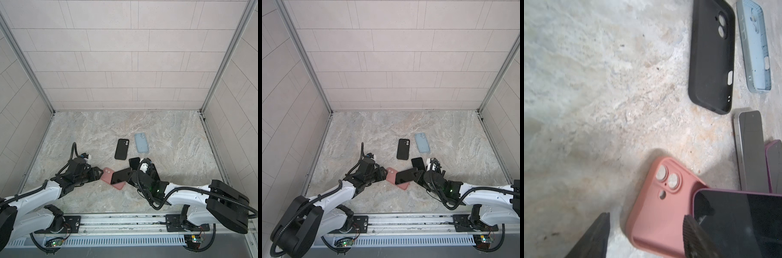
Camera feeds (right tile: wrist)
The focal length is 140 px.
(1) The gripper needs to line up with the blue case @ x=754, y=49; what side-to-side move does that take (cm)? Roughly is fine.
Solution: 20 cm to the right, roughly.
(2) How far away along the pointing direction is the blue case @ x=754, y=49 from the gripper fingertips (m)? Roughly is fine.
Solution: Still 0.24 m.
